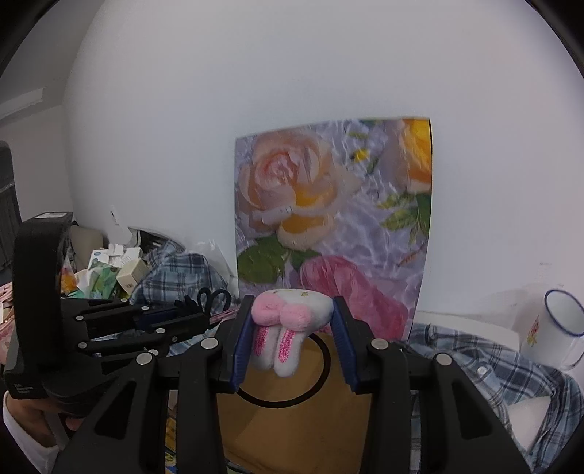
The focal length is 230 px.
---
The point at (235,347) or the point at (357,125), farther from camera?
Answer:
point at (357,125)
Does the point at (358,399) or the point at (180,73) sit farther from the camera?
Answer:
point at (180,73)
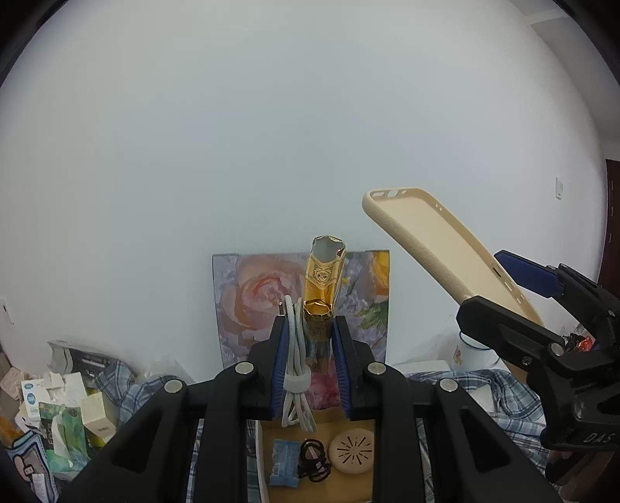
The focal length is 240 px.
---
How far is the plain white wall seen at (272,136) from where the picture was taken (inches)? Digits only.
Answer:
13.4
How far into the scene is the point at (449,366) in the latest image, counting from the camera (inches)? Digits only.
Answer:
19.0
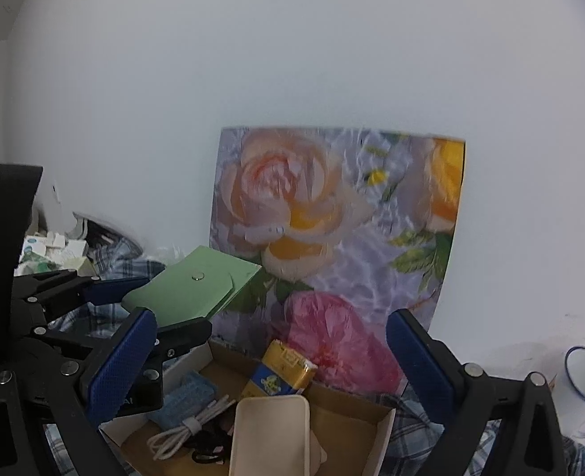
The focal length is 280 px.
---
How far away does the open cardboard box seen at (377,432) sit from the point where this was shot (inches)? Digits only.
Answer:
8.9
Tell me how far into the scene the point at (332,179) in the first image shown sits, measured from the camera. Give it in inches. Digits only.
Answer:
10.6
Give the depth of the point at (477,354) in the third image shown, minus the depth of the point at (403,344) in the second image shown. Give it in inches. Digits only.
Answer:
-8.1
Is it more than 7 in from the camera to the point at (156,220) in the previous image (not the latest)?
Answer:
yes
